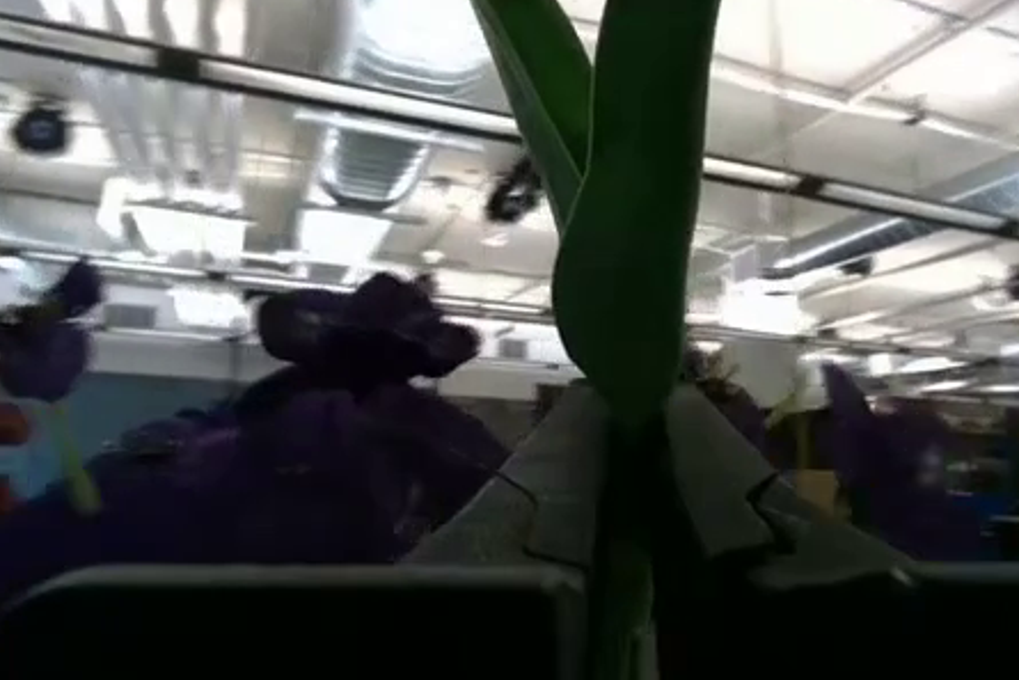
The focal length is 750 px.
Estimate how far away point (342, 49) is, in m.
2.82
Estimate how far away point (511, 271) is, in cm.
529.7
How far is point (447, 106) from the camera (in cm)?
275.5
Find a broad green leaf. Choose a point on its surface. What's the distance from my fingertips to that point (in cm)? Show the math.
Where the fingertips would meet: at (615, 414), depth ≈ 11.0 cm
Broad green leaf: at (619, 285), depth ≈ 9.6 cm
Ahead = object depth - fingertip depth = 9.6 - 11.0 = -1.4 cm
Right of the fingertips ≈ -0.1 cm
Down from the fingertips ≈ -1.9 cm
Total distance = sqrt(ahead^2 + right^2 + down^2) = sqrt((-1.4)^2 + (-0.1)^2 + (-1.9)^2) = 2.4 cm
